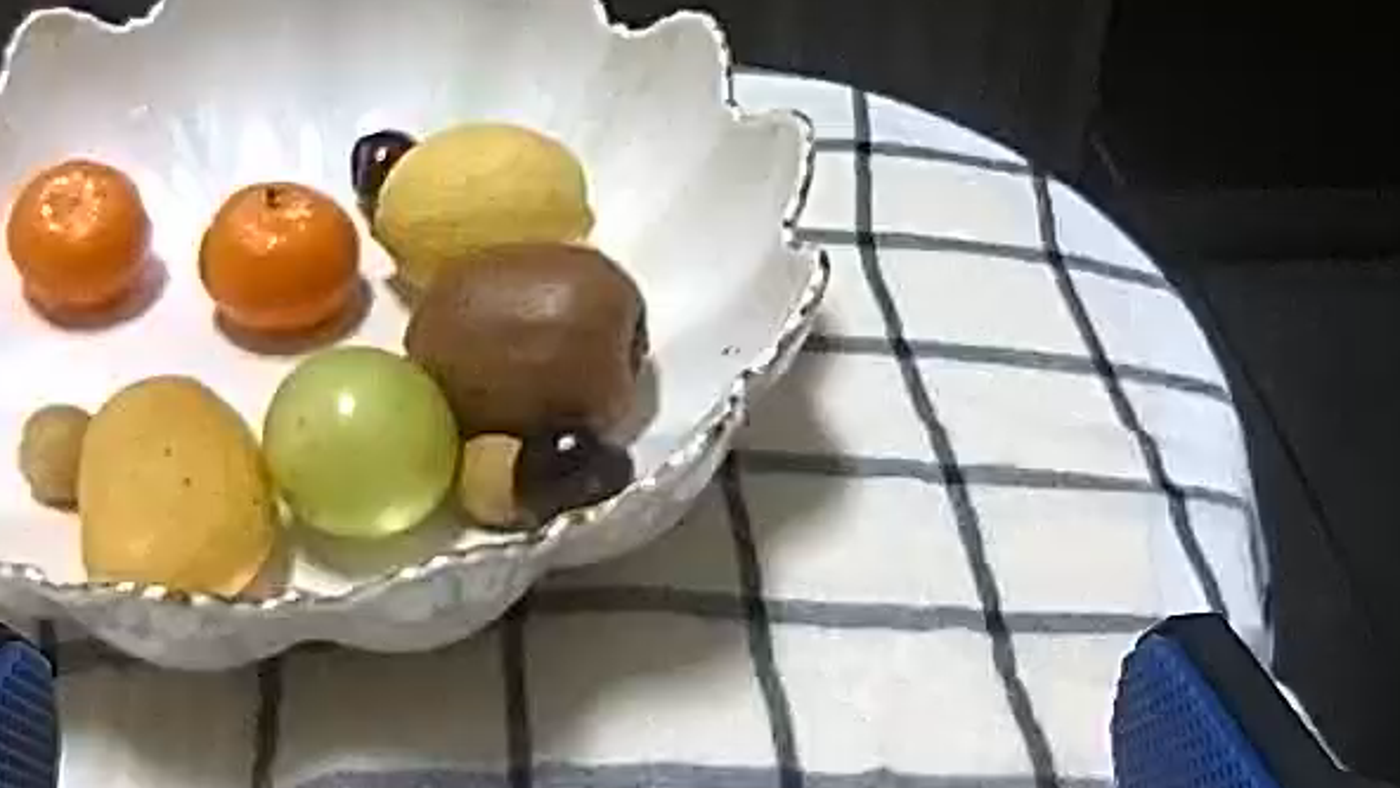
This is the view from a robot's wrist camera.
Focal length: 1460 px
(1) Which vertical rule-of-thirds line is the green round fruit located at (355, 436) nearer to: left or right?
Solution: left
(2) Is the strip of image to the left of the green round fruit located at (355, 436) narrower than the strip to its right?
Solution: yes
